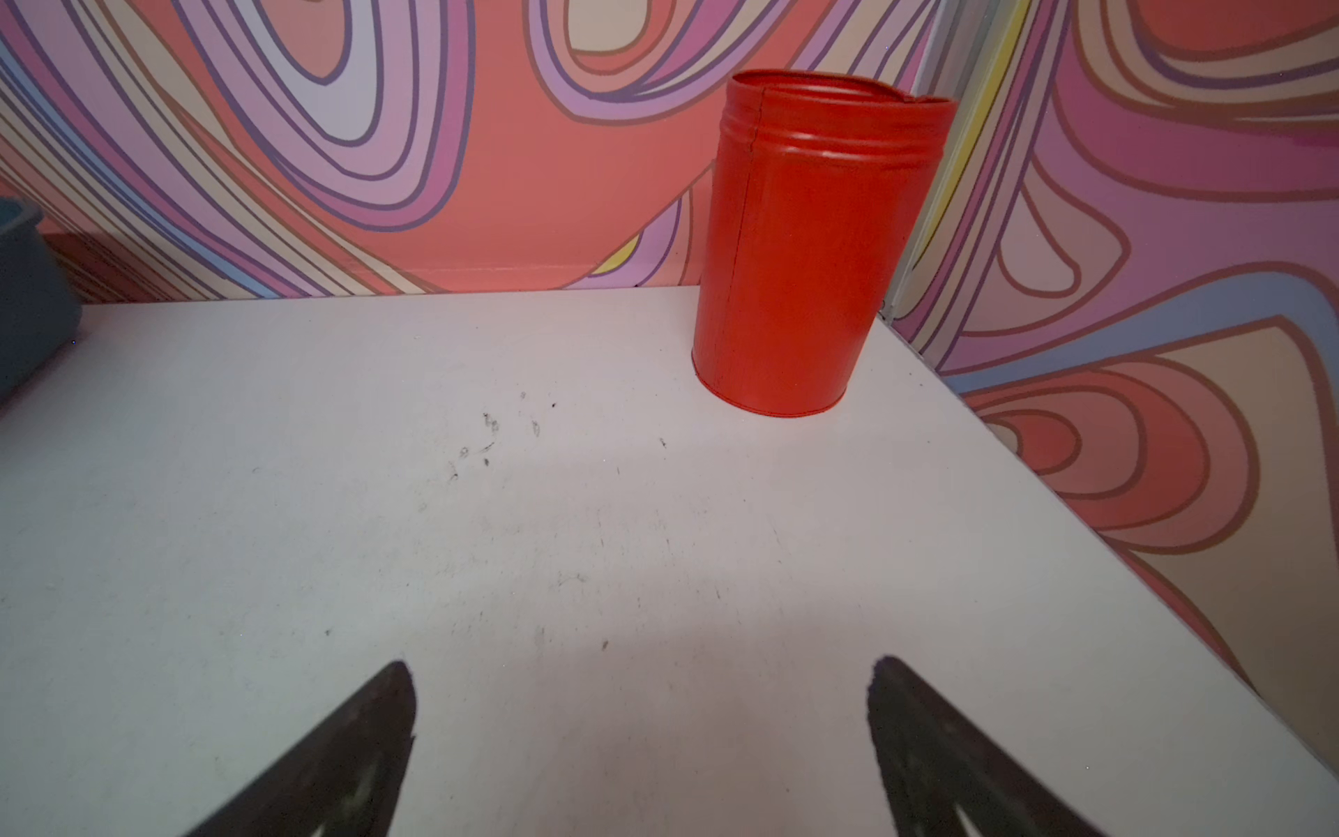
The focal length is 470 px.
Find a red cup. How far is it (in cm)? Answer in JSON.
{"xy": [830, 152], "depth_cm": 21.6}
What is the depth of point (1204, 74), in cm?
23.2
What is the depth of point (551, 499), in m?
0.239
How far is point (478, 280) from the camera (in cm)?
42.3
